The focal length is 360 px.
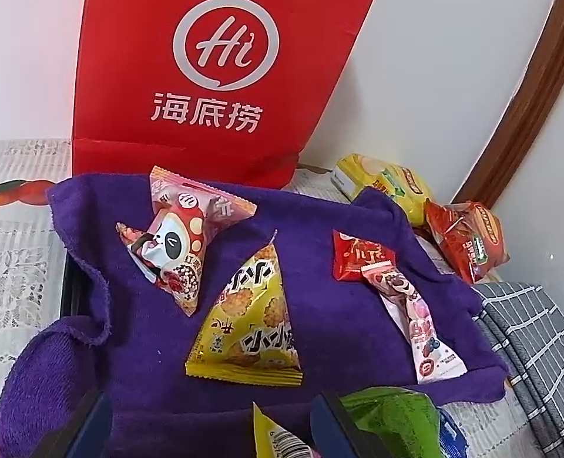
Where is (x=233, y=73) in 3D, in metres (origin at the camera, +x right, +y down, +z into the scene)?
(-0.034, -0.131, 0.280)

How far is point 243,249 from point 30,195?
0.650 ft

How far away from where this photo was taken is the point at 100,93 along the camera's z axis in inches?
9.87

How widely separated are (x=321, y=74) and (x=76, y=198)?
232mm

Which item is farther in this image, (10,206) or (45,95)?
(45,95)

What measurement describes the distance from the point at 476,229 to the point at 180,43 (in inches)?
16.59

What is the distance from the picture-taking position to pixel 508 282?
17.44 inches

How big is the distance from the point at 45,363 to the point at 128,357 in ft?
0.194

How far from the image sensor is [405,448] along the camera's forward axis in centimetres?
14.0

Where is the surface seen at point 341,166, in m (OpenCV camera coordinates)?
(0.082, -0.086, 0.482)

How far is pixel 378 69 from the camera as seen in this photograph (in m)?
0.461

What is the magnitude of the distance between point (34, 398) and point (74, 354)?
0.030 m

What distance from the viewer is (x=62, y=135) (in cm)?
36.0

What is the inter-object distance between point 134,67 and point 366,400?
276mm

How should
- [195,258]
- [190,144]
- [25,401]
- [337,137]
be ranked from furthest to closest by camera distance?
[337,137]
[190,144]
[195,258]
[25,401]

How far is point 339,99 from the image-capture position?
474mm

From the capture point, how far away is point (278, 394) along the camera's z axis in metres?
0.200

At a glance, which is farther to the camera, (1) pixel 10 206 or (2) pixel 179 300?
(1) pixel 10 206

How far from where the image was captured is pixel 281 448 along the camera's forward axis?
127mm

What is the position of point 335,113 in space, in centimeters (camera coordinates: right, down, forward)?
(7.9, -16.2, 48.7)

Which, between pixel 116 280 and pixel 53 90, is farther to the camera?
pixel 53 90

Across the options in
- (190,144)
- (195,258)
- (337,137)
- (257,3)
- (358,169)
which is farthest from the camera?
(337,137)

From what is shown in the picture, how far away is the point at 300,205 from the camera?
341 mm
